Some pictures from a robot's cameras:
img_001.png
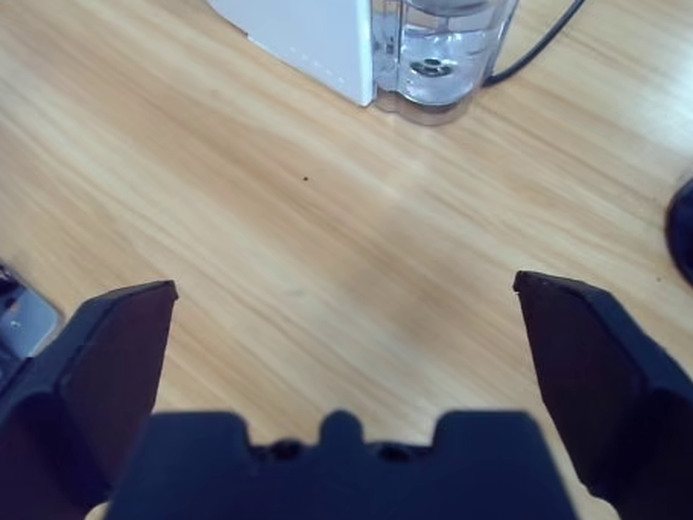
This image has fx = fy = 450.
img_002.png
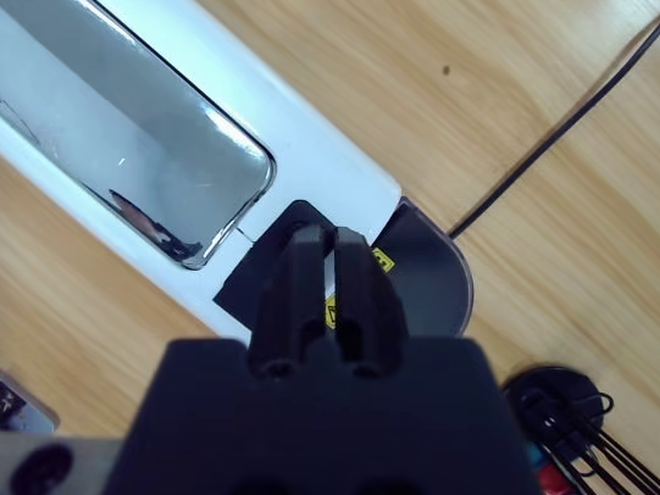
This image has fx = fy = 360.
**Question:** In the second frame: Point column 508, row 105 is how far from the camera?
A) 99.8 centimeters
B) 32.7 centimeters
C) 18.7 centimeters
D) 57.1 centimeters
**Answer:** B)

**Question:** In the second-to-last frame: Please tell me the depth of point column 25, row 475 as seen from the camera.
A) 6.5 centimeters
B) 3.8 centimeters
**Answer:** A)

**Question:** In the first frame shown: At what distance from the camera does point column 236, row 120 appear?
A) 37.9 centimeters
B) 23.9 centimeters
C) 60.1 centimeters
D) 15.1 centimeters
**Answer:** A)

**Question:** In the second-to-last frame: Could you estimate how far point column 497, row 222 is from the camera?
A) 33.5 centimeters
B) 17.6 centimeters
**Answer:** A)

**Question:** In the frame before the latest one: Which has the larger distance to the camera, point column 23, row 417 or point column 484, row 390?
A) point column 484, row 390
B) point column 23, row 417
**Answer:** A)

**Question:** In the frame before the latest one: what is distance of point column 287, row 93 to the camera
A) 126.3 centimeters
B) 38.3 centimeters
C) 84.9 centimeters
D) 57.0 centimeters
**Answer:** B)

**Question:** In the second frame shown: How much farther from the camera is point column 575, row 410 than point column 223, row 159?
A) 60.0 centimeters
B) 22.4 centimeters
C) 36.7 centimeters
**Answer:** B)

